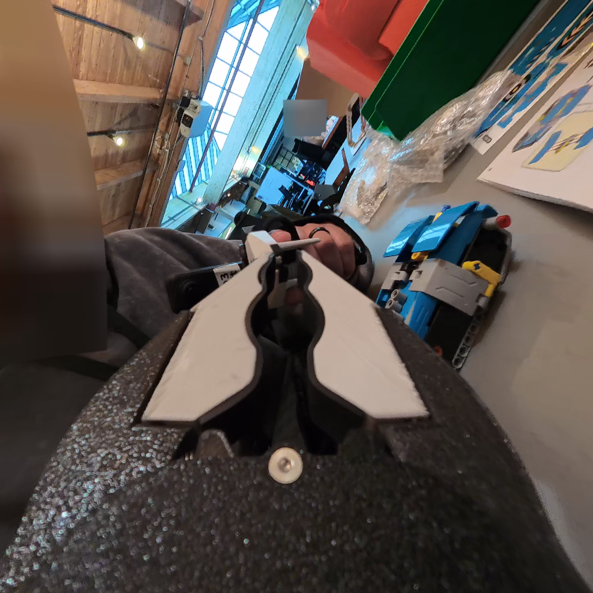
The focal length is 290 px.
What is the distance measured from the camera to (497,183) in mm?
239

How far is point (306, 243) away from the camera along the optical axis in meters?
0.219

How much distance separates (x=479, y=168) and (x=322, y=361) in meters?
0.304

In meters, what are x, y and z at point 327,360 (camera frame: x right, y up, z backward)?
(0.008, -0.017, -0.078)

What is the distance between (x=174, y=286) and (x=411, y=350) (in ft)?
0.843

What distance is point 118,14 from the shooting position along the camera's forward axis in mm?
3036

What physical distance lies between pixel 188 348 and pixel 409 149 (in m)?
0.369

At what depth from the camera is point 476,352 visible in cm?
18.4

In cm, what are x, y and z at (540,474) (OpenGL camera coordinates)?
(10.3, -7.5, -12.8)

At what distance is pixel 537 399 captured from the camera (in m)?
0.142

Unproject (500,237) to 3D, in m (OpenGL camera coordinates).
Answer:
(0.133, 0.039, -0.188)

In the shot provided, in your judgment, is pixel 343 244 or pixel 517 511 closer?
pixel 517 511

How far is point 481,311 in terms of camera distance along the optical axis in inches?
7.42

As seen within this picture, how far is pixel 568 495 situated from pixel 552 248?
0.128m

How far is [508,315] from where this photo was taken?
6.99 inches

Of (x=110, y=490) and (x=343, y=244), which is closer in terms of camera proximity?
(x=110, y=490)

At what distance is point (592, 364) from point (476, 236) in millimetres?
89

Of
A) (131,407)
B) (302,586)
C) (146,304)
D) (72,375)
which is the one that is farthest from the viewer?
(146,304)

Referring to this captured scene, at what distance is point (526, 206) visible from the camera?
20.6 centimetres

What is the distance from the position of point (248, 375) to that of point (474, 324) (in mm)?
172

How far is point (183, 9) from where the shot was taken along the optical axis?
12.554 ft

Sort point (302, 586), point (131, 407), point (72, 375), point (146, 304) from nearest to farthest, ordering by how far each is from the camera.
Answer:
point (302, 586)
point (131, 407)
point (72, 375)
point (146, 304)
